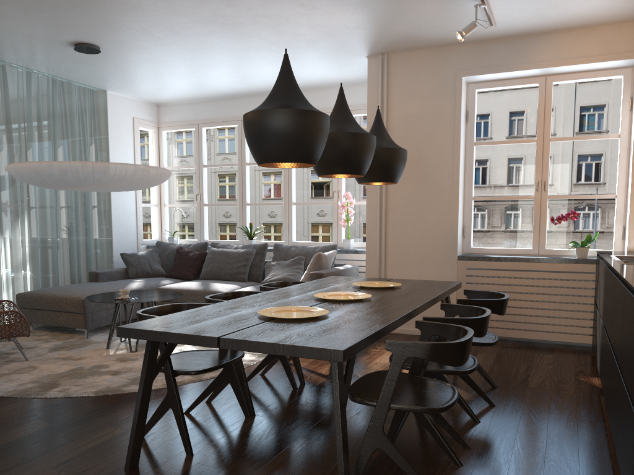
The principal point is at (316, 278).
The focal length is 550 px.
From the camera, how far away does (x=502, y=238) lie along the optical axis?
5344 centimetres

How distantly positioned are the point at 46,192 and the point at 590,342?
5845mm

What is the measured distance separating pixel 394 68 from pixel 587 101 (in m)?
52.0

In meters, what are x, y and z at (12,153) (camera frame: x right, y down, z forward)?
(-3.21, -1.32, 5.77)

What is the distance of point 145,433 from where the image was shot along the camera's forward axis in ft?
9.47

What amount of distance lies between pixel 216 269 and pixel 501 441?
440cm

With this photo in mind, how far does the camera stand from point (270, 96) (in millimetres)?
2518

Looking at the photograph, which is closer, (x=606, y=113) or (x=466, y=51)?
(x=466, y=51)

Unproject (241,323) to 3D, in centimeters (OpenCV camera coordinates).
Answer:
(-34, 21, 251)

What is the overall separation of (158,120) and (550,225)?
49868mm

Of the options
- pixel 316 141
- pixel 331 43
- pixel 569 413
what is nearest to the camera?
pixel 316 141

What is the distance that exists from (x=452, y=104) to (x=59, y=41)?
3.69 metres

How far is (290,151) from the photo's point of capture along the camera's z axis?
8.06ft

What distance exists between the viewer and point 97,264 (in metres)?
6.89

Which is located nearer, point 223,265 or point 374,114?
point 374,114

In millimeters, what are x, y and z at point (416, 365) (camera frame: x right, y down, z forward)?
(486, 424, 2659)

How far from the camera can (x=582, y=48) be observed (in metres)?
4.70

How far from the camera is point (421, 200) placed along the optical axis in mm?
5396

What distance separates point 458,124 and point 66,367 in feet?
13.2

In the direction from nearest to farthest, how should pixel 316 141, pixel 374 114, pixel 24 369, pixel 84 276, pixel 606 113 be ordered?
1. pixel 316 141
2. pixel 24 369
3. pixel 374 114
4. pixel 84 276
5. pixel 606 113

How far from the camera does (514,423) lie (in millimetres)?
3107

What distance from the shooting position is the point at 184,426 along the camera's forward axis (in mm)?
2693
